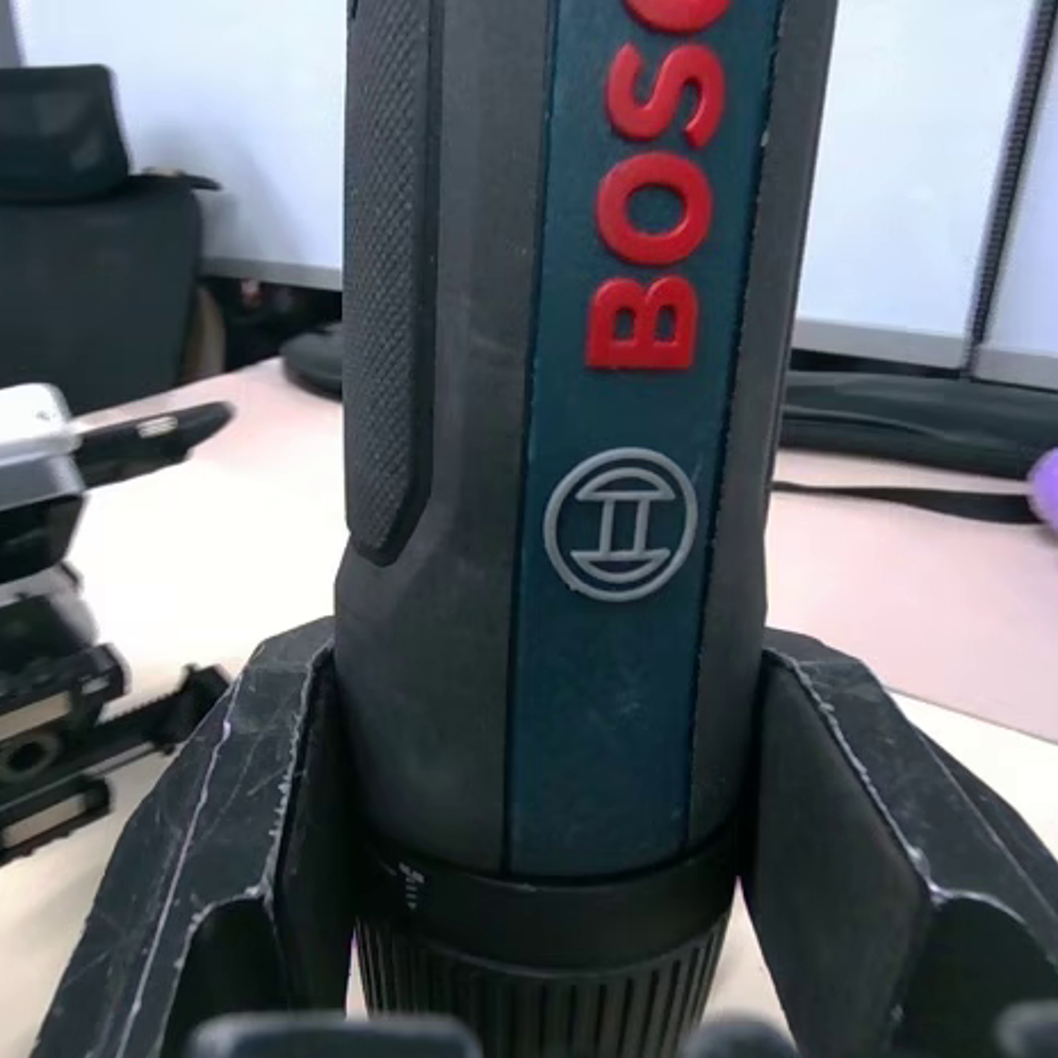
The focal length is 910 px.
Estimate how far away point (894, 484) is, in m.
0.542
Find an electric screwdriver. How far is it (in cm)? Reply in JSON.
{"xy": [578, 176], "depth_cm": 6.0}
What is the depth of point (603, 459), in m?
0.064
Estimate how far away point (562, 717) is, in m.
0.068
